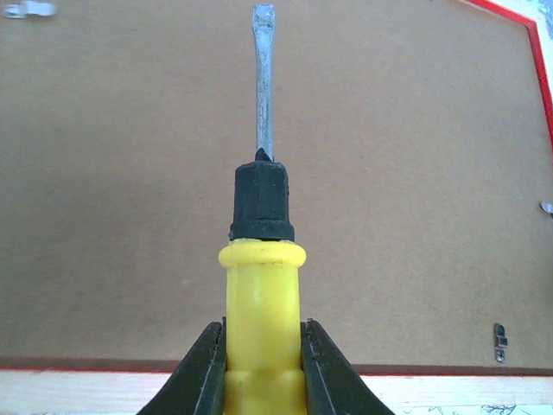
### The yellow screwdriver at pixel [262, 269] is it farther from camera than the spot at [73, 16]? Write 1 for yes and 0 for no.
0

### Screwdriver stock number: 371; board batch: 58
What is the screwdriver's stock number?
The screwdriver's stock number is 371.

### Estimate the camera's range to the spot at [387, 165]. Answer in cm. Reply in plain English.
I'd estimate 25.0 centimeters.

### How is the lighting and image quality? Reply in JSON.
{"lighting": "bright", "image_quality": "slightly soft"}

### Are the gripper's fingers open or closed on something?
They are closed around a handle.

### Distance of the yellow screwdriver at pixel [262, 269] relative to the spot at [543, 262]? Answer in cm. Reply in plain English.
About 29.2 centimeters.

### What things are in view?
Screwdriver, gripper fingers, brown board, red frame edge, metal clips

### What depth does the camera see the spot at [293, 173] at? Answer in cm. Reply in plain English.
It's 21.9 centimeters away.

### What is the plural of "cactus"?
Cacti or cactuses

